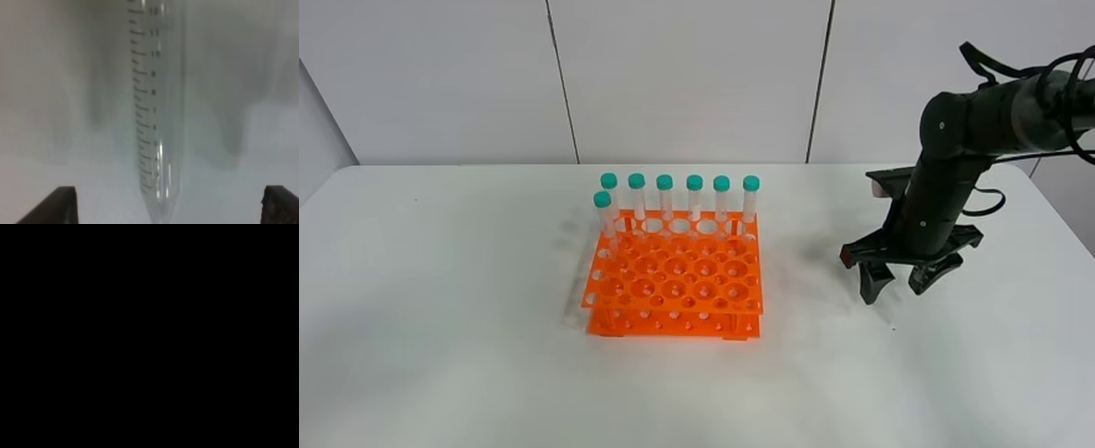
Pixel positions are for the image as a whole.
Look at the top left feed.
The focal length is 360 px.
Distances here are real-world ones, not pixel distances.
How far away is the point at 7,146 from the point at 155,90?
6.9 cm

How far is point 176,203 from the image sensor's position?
0.536 feet

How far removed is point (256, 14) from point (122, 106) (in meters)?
0.06

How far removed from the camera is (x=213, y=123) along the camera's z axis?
149 mm

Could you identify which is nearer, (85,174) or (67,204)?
(67,204)

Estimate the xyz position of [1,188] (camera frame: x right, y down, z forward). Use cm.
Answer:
(-6.7, 3.5, 16.6)

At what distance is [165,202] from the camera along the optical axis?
0.537 ft

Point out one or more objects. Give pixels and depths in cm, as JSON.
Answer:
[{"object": "test tube", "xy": [157, 112], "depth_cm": 14.9}]

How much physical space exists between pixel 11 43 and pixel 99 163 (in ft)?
0.20

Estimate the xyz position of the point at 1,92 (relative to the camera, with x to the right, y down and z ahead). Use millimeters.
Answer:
(-61, -8, 150)

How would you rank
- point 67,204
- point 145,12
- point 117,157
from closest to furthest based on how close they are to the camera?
1. point 67,204
2. point 145,12
3. point 117,157

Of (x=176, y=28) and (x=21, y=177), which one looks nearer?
(x=176, y=28)

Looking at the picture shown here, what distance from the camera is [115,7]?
0.446 feet

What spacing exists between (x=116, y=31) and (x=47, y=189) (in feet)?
0.26

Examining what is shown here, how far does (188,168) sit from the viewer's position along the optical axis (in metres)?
0.16

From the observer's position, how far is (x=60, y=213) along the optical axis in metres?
0.10

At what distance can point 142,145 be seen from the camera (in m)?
0.15

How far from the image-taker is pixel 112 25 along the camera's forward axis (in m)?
0.14
